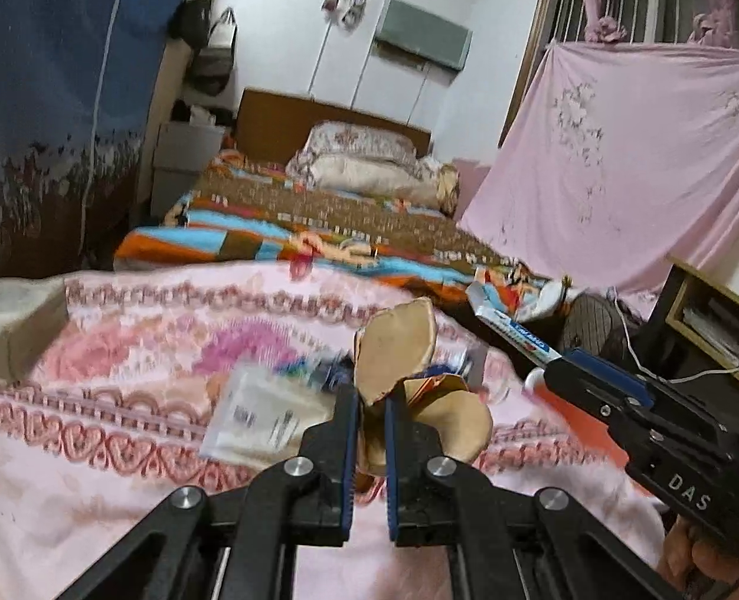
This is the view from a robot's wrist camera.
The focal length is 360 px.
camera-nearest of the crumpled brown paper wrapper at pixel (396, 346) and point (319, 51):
The crumpled brown paper wrapper at pixel (396, 346)
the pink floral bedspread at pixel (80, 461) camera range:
13.1 centimetres
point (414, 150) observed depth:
224.6 centimetres
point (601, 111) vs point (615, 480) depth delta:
99.9 centimetres
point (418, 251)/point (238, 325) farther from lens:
Point (418, 251)
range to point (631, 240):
106.7 centimetres
